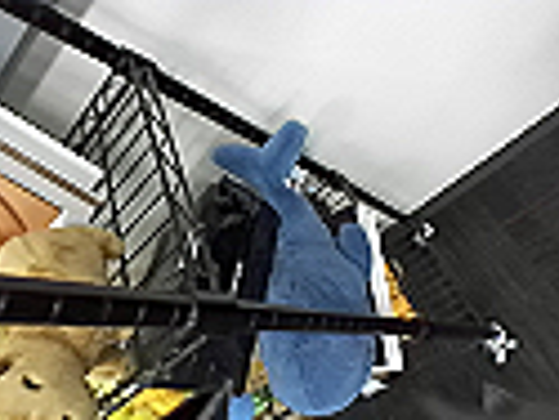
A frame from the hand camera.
> Identify whichever of the spot at pixel (529, 203) and the spot at pixel (216, 33) lies farther from the camera. Format: JSON
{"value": "spot at pixel (529, 203)"}
> Please report the distance between the lens and the spot at pixel (167, 105). In m, please. Format: JSON
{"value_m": 0.585}
> Checking: how far is the spot at pixel (351, 145) from my camera right now, in m? Format: JSON
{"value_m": 0.775}
> Estimate the true distance between the spot at pixel (529, 203) and the spot at pixel (181, 73). In m, please. Format: JSON
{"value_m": 0.972}
